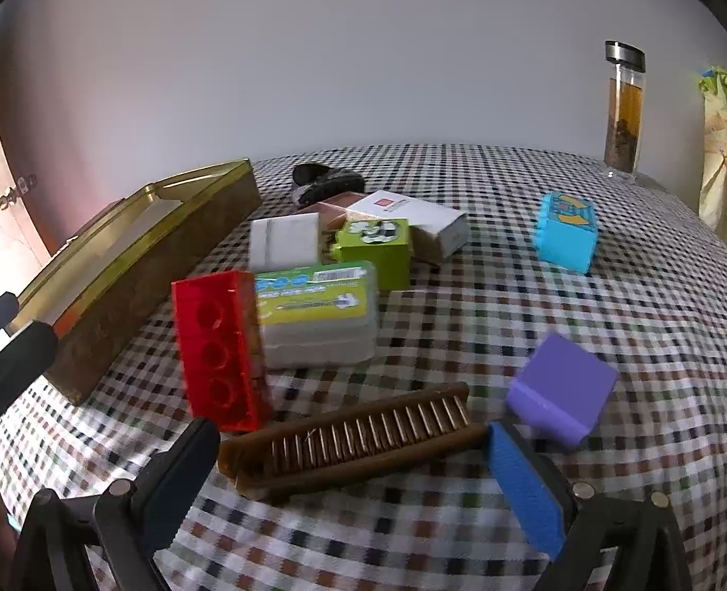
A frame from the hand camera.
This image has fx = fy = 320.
depth excess of the bright blocks at (222, 350) over the table at (451, 568): 4.0 centimeters.
depth excess of the tin at (149, 272) over the brush at (352, 438): 9.3 centimeters.
camera depth of the surface at (365, 145): 46.4 centimeters.
the small block at (562, 389) or the surface at (396, 155) farther away: The surface at (396, 155).
proximity winner the surface at (600, 333) vs the surface at (401, 86): The surface at (600, 333).
